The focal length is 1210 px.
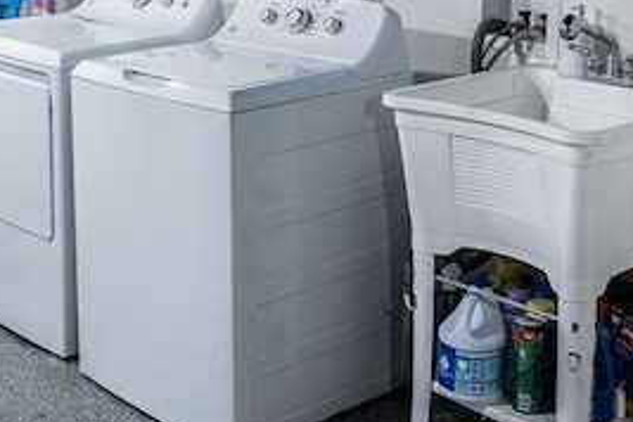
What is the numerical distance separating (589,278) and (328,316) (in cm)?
76

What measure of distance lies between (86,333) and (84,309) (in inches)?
2.6

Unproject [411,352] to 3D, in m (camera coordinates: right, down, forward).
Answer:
(0.25, 0.38, 3.31)

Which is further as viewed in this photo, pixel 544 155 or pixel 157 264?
pixel 157 264

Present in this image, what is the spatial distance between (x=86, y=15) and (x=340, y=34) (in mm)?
1073

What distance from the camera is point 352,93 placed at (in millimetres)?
3020

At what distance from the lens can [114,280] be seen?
3146 millimetres

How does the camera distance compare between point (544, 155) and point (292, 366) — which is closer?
point (544, 155)

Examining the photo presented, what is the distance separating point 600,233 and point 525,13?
0.80 m

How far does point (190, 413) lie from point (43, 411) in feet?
1.39

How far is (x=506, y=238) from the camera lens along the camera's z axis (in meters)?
2.70

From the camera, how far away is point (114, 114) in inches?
119

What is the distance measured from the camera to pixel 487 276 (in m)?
3.06

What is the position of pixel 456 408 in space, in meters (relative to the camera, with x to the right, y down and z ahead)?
(0.36, 0.51, 3.24)

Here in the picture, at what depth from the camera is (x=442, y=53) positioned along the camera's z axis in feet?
11.0

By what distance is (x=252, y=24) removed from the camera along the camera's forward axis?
3.41m

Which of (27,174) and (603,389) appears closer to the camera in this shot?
(603,389)

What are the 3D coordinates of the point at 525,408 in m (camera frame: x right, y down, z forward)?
(0.47, 0.44, 2.81)

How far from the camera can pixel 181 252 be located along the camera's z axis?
2.93m

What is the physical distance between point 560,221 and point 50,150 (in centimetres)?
144

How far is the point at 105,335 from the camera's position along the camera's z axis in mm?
3218
